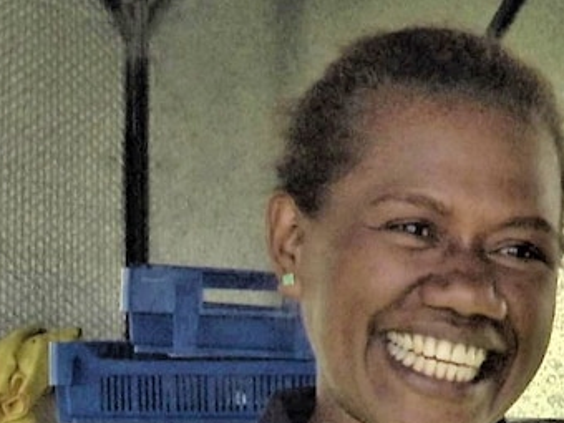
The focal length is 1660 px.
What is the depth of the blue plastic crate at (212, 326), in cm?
317.4
